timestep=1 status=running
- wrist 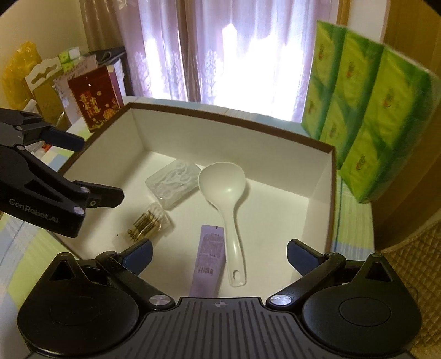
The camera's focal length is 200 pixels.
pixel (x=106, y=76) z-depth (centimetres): 37
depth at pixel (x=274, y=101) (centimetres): 125
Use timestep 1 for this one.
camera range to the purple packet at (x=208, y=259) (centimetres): 25
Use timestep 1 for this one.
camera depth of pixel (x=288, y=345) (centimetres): 4
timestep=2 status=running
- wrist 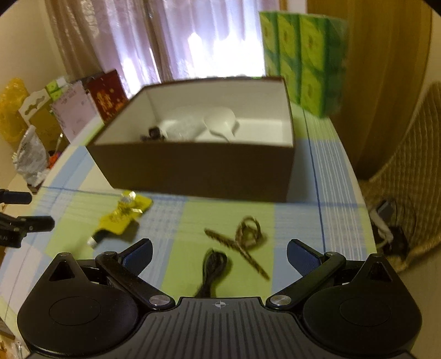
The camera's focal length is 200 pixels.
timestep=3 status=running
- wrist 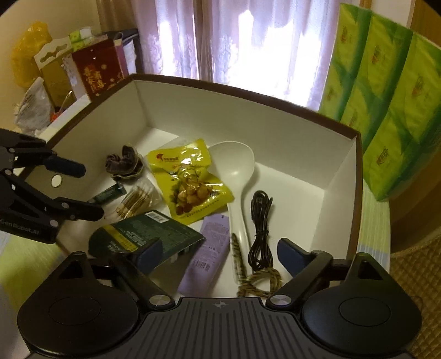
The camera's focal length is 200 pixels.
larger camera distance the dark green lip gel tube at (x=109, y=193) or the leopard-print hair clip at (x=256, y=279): dark green lip gel tube
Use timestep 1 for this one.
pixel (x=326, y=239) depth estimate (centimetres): 17
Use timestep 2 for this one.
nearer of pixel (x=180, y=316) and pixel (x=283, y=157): pixel (x=180, y=316)
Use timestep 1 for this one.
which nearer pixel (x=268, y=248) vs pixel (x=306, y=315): pixel (x=306, y=315)
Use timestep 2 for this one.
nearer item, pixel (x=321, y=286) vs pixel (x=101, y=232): pixel (x=321, y=286)
